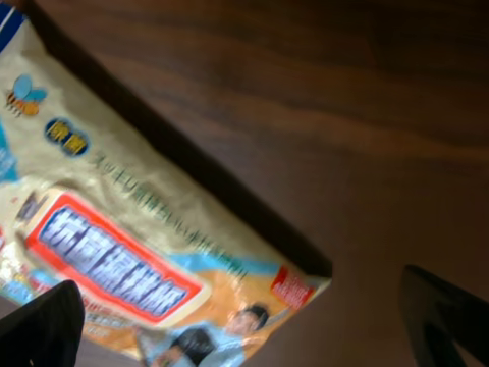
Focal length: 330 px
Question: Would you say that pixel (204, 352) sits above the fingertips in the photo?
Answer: no

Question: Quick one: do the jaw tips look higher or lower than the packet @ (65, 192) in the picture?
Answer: lower

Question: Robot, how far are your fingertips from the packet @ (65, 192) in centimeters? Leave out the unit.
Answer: 10.1

